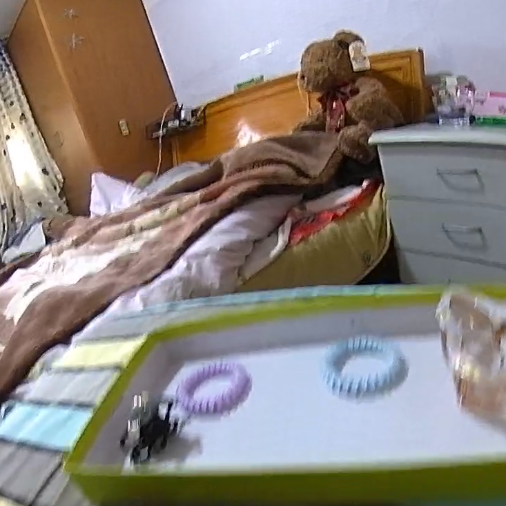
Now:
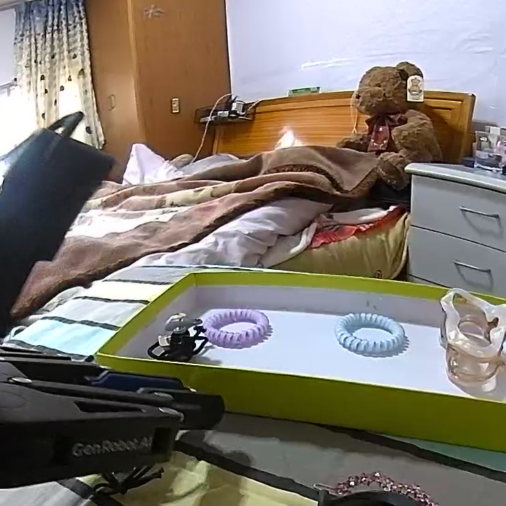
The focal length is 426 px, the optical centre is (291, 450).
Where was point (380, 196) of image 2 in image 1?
[349, 174]
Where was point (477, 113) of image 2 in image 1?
[428, 67]
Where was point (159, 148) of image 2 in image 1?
[118, 172]
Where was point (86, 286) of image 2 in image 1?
[65, 345]
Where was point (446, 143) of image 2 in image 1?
[404, 104]
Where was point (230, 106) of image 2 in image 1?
[178, 115]
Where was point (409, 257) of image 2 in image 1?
[394, 231]
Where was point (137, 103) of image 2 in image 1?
[85, 134]
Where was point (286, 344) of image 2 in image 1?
[270, 401]
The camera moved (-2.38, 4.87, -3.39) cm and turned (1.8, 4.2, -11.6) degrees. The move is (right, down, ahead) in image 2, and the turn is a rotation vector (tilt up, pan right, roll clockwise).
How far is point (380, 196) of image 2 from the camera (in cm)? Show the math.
Same point in image 1: (349, 174)
Lens distortion: too large to triangulate
Depth by eye ≈ 101.1 cm
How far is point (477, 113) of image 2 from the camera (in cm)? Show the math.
Same point in image 1: (428, 67)
Lens distortion: too large to triangulate
Depth by eye ≈ 96.3 cm
